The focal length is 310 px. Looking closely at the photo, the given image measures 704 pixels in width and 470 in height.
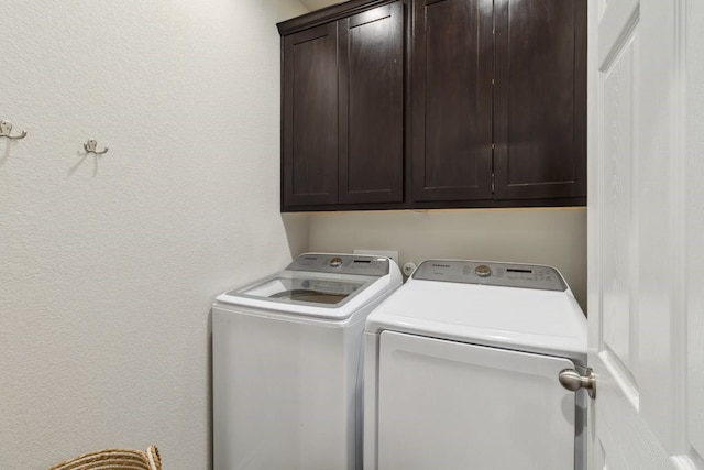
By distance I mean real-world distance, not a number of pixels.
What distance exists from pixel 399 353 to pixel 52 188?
118cm

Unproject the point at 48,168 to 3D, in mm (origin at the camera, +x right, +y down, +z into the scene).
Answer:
(-887, -193, 920)

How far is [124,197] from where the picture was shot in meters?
1.11

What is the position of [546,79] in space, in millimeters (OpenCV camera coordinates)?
(822, -657, 1332)

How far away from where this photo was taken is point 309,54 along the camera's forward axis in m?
1.83

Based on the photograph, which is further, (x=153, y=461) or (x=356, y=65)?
(x=356, y=65)

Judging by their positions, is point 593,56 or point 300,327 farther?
point 300,327

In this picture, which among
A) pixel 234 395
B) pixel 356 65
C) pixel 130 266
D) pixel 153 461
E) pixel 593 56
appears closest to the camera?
pixel 593 56

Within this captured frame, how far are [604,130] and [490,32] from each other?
1068mm

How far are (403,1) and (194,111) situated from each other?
1.17 metres

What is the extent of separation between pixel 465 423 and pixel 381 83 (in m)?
1.54

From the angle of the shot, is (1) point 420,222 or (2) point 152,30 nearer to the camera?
(2) point 152,30

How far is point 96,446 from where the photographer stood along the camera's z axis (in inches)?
40.7

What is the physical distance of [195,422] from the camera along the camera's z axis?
1.39m

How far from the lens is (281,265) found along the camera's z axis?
1959 millimetres

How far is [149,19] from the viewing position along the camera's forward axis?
1.17 m

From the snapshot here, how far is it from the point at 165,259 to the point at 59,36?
0.76 m

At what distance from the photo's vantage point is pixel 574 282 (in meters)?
1.61

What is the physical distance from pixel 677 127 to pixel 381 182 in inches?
52.6

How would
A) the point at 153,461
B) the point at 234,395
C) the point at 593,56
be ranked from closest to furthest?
the point at 593,56 < the point at 153,461 < the point at 234,395

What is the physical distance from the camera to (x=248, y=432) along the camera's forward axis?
4.39 ft

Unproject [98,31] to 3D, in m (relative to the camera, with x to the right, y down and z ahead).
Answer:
(-0.83, -0.66, 1.02)

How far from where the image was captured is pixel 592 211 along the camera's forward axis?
2.39 feet
